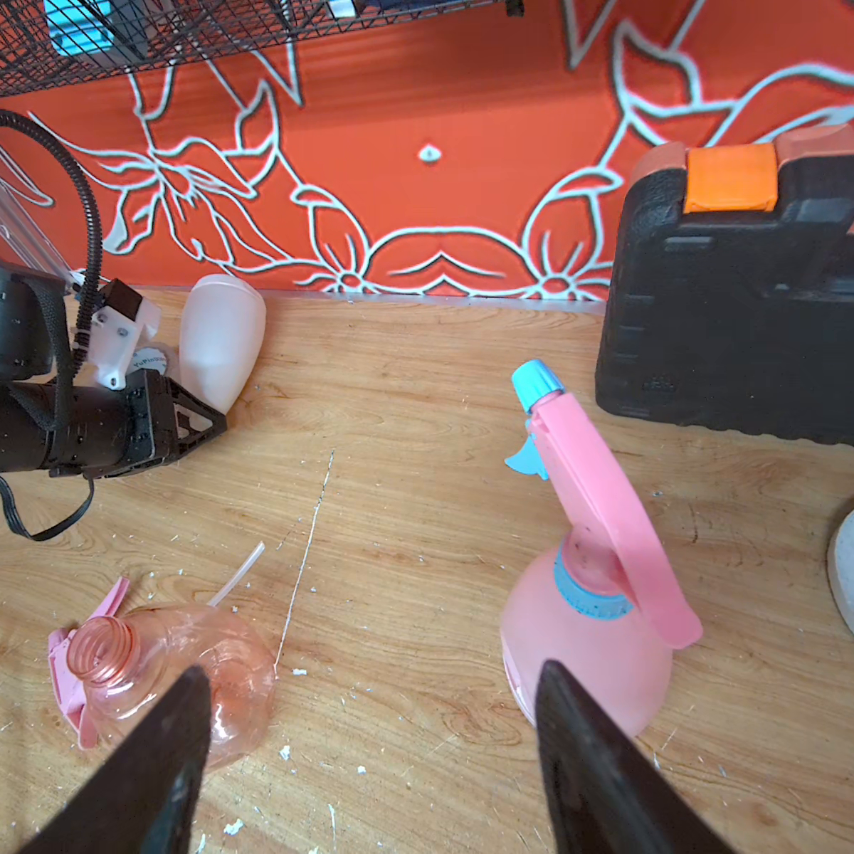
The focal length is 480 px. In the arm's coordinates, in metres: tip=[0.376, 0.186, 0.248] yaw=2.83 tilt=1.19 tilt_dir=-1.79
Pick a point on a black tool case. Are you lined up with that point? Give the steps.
Black tool case: pixel (837, 317)
Going straight down, the gripper lands at: (473, 801)
Gap right in the image ~ 0.212 m
Gap up in the image ~ 0.167 m
Image right, in the arm's axes = (cos(yaw), sin(yaw)) = (cos(2.83), sin(2.83)) = (-0.952, 0.307)
Image up, in the arm's axes = (-sin(yaw), cos(yaw)) = (-0.307, -0.952)
Move = gap right * image right + gap up * image up = 0.212 * (-0.952, 0.307) + 0.167 * (-0.307, -0.952) = (-0.253, -0.094) m
New position = tip + move = (0.376, 0.186) + (-0.253, -0.094) = (0.123, 0.092) m
Length of the move = sqrt((-0.253)**2 + (-0.094)**2) = 0.270 m
Lined up (within 0.02 m)? 0.270 >= 0.02, so no
